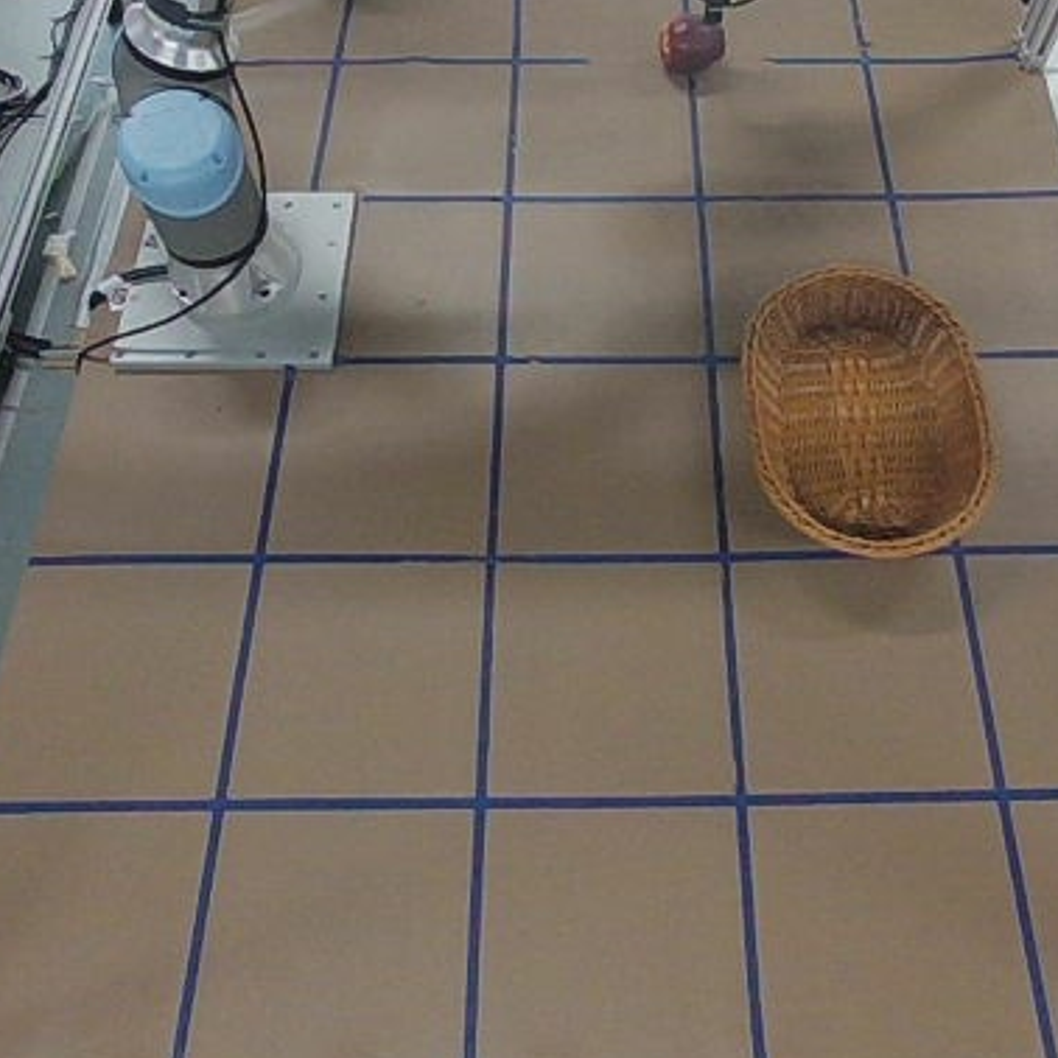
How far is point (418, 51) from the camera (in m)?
1.422
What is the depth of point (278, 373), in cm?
117.8
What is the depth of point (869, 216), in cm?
127.4
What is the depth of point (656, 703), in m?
0.986
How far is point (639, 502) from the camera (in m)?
1.092
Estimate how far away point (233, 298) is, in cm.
117.0
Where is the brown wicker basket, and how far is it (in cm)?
(871, 410), 111.9 cm
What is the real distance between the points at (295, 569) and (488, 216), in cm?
49.4
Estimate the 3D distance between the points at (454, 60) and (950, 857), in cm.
113.3
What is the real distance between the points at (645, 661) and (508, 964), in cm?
28.7
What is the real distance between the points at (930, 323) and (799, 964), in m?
0.650
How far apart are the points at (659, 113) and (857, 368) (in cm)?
46.3
